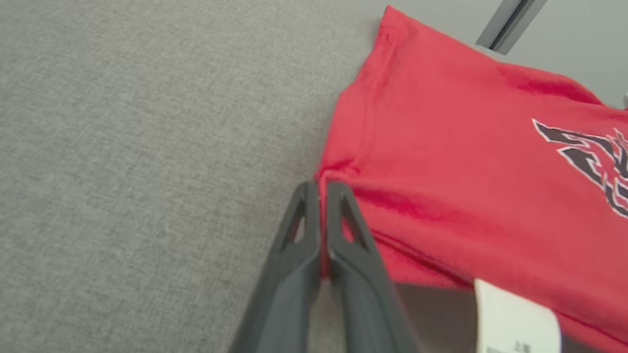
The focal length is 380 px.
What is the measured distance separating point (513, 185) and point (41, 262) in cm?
19.8

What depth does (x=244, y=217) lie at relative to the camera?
162 mm

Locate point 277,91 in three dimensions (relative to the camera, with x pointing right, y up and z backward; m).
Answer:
(-0.021, 0.050, -0.222)

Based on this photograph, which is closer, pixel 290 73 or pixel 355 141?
pixel 355 141

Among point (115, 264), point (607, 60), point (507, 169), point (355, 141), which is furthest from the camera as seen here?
point (607, 60)

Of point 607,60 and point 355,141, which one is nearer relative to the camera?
point 355,141

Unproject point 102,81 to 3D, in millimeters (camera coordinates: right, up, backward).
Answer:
(-107, 48, -192)

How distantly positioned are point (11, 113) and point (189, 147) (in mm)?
77

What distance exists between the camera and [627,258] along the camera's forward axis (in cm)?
16.8

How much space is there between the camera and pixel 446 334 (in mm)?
150

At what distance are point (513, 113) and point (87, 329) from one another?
9.93 inches

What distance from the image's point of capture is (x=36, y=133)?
163 mm

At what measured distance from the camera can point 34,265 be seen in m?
0.131

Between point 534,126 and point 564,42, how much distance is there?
0.573m

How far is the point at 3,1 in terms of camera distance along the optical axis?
221 mm

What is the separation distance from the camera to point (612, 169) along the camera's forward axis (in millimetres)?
226

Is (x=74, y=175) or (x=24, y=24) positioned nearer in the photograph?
(x=74, y=175)

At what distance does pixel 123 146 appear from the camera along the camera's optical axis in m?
0.169

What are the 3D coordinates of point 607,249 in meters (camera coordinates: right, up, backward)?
(0.139, -0.035, -0.168)

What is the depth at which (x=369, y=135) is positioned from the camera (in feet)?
0.551

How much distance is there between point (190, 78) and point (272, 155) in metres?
0.068

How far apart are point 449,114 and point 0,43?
244 millimetres

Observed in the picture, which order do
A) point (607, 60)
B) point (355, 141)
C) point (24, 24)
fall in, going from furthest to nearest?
point (607, 60) → point (24, 24) → point (355, 141)
